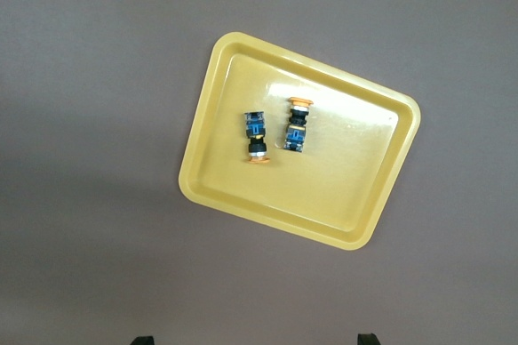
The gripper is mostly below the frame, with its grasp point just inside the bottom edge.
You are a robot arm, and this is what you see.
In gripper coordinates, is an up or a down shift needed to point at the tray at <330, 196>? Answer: Up.
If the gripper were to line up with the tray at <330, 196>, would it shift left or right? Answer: Right.
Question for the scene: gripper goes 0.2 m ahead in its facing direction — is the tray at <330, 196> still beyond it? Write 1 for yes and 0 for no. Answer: 1
